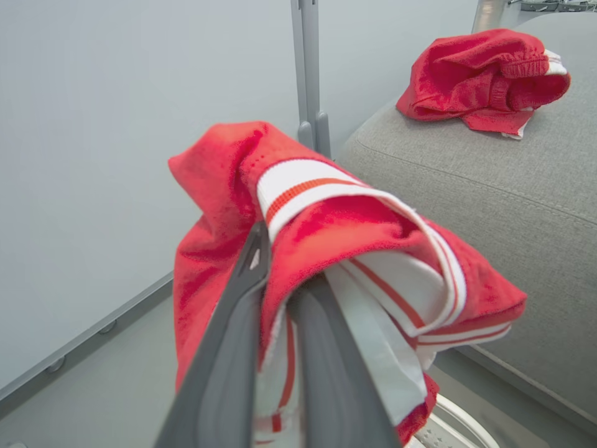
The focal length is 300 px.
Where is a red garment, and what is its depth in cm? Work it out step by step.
Pixel: (488, 75)
Edges: (476, 130), (495, 29)
Size in pixels = √((495 − 476)² + (130 − 29)²) = 103 px
Actual size ≈ 11.0 cm
Depth = focal length × actual size / size in pixels = 300 × 11.0 / 103 = 32.0 cm
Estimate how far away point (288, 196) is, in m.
0.09
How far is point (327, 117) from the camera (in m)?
0.76
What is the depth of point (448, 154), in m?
0.36
